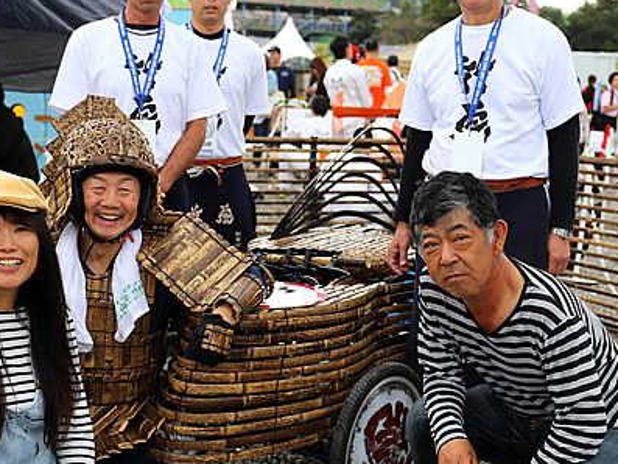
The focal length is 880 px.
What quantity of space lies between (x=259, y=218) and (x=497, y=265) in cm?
606

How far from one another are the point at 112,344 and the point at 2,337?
1.44ft

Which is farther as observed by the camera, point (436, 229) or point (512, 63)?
point (512, 63)

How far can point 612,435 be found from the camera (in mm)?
2481

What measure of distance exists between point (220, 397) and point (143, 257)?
481mm

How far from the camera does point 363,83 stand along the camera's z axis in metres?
10.1

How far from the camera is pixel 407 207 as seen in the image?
331 cm

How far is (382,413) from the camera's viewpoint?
117 inches

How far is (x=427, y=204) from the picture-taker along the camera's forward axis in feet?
7.72

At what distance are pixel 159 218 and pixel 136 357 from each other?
434 millimetres

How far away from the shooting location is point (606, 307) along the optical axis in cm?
665

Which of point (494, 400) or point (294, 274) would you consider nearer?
point (494, 400)

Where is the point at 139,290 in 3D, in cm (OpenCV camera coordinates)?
(-51, 18, 262)

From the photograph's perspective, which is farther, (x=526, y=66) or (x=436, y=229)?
(x=526, y=66)

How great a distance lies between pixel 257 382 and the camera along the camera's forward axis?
2.64 meters

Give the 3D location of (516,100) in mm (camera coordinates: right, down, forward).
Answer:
(681, -432, 2939)

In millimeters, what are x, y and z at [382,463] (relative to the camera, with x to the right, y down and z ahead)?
(249, 787, 2968)

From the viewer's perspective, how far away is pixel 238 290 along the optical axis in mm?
2577

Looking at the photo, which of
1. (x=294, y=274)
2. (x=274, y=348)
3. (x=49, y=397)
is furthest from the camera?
(x=294, y=274)

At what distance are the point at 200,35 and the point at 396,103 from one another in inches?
229

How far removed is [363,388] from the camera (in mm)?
2832

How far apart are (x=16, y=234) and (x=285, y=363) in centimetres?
93

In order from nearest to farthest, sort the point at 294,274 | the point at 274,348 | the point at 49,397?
the point at 49,397 → the point at 274,348 → the point at 294,274
